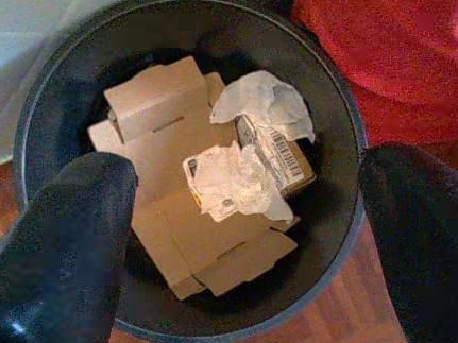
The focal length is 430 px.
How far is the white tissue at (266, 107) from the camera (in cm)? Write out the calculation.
Physical span ≈ 5.4 cm
Edge pixels: (262, 125), (274, 77)
Span in pixels = sqrt((274 - 262)^2 + (125 - 77)^2) = 49 px
Distance = focal length * physical span / span in pixels = 430 * 5.4 / 49 = 47.4 cm
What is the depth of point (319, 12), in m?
0.33
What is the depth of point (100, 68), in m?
0.40
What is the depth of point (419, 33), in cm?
27.2
